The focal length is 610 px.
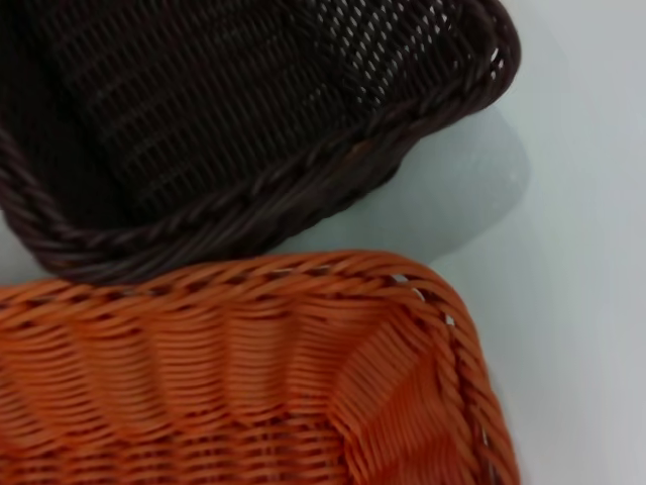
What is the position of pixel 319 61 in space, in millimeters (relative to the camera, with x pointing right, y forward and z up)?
(-6, 336, 100)

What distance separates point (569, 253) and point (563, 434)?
90mm

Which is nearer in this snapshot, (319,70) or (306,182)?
(306,182)

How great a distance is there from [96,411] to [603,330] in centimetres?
23.5

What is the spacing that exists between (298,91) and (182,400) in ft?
0.562

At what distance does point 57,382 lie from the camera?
24.0cm

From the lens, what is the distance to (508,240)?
1.030 feet

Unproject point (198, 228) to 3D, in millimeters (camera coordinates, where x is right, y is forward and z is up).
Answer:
(-43, 199, 5)

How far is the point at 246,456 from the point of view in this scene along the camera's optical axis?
0.878 ft

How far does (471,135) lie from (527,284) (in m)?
0.087

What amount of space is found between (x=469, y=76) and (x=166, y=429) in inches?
7.58

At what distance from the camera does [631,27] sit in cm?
36.8

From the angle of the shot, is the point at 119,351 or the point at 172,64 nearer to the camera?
the point at 119,351

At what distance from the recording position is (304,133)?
1.061 ft

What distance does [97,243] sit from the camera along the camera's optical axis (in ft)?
0.635

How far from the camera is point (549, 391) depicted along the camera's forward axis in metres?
0.287

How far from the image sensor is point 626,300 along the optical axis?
306 mm

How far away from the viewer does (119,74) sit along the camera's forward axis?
0.325m

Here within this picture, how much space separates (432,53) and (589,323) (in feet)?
0.494

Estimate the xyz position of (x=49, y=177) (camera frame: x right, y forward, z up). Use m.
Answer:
(-0.100, 0.220, 0.024)
